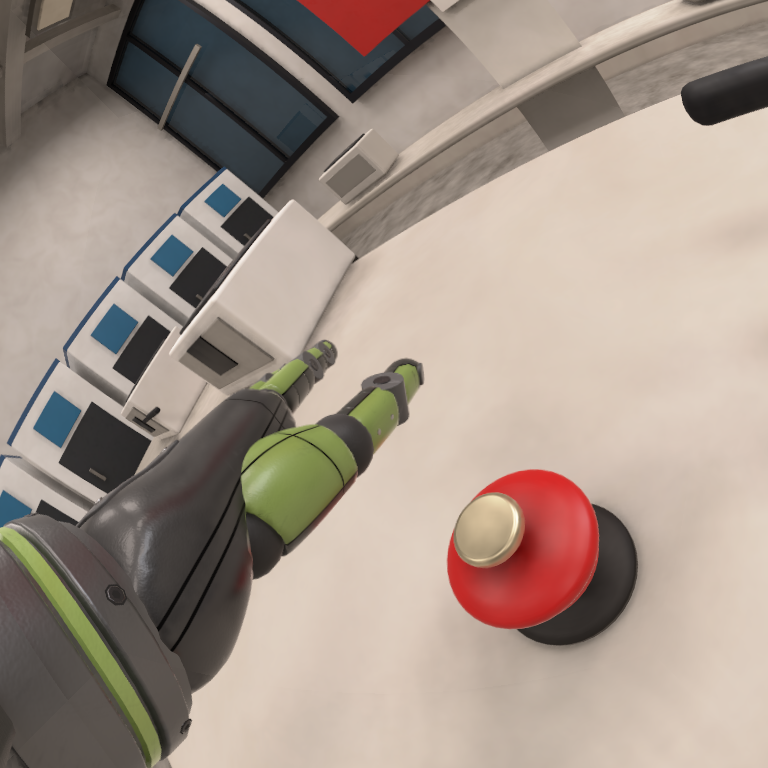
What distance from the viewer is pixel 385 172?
181.4 cm

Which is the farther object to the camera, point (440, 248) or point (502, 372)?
point (440, 248)

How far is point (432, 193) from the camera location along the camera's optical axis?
3.702m

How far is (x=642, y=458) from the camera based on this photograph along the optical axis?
0.273 meters

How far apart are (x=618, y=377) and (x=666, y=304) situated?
0.099 m

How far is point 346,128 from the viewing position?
12.953ft

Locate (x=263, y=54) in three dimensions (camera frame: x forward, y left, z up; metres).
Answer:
(3.176, 1.347, 3.684)

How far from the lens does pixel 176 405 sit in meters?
1.811

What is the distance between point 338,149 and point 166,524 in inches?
200.98

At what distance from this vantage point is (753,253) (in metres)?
0.260

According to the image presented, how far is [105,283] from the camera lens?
3787 mm

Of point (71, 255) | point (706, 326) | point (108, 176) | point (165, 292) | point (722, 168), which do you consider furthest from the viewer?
point (108, 176)

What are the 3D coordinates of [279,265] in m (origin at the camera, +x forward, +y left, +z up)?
(1.015, 0.285, 0.323)

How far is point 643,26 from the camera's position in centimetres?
79.4

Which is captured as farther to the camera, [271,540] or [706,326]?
[706,326]

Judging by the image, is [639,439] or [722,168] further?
[722,168]

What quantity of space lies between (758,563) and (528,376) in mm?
307

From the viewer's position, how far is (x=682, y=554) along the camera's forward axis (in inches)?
8.11

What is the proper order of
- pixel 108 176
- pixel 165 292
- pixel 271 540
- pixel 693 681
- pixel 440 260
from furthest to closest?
1. pixel 108 176
2. pixel 165 292
3. pixel 440 260
4. pixel 693 681
5. pixel 271 540

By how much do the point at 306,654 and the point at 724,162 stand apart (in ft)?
2.776

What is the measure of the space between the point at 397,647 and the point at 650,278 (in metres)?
0.472

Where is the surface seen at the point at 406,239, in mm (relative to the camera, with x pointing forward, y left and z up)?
(976, -58, 375)

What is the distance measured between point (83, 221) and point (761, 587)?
18.720ft
